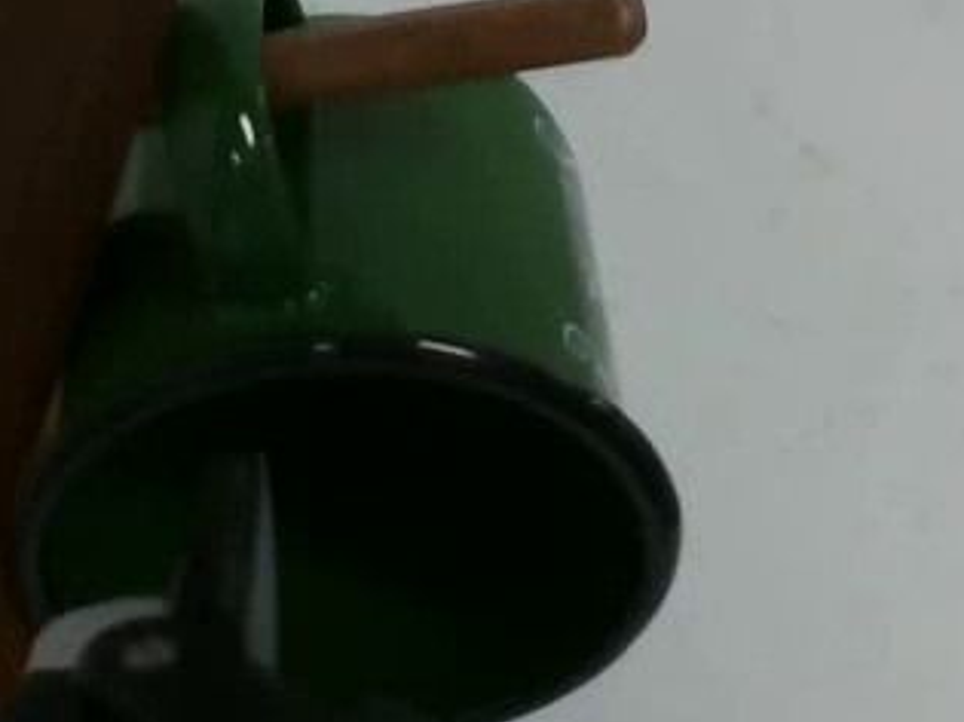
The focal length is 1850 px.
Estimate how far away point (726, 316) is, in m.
0.43
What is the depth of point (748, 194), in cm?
45.4
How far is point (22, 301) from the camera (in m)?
0.24
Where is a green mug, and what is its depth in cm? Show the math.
Pixel: (347, 295)
Endpoints: (96, 272), (641, 435)
Size in pixels = √((641 − 96)² + (435 − 272)²) = 569 px
Physical size ≈ 7.5 cm
Distance = focal length × physical size ÷ size in pixels = 1850 × 7.5 ÷ 569 = 24.4 cm
